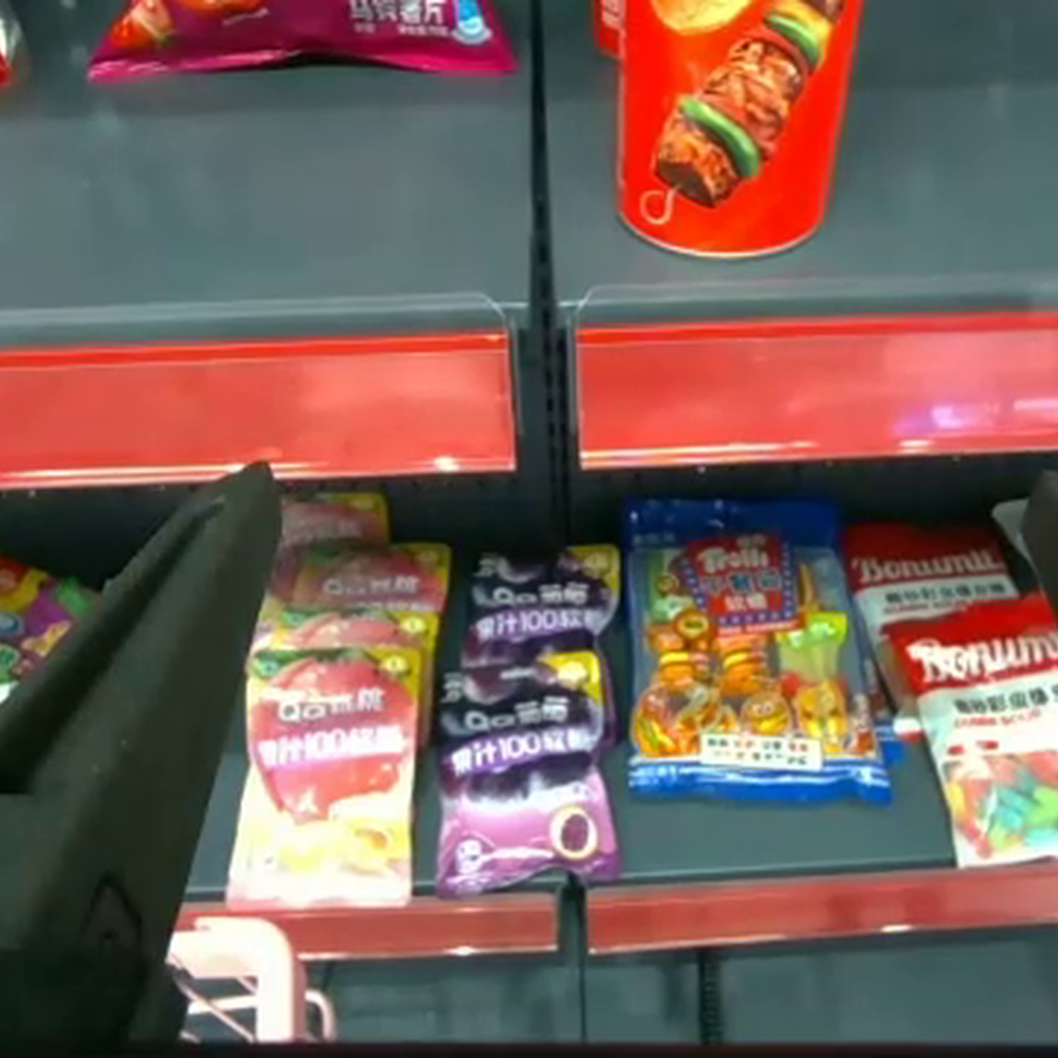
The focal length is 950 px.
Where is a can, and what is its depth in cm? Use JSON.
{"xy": [736, 63], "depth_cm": 24.0}
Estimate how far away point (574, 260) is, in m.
0.28
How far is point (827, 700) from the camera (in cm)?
61.5
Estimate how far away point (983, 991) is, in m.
0.91
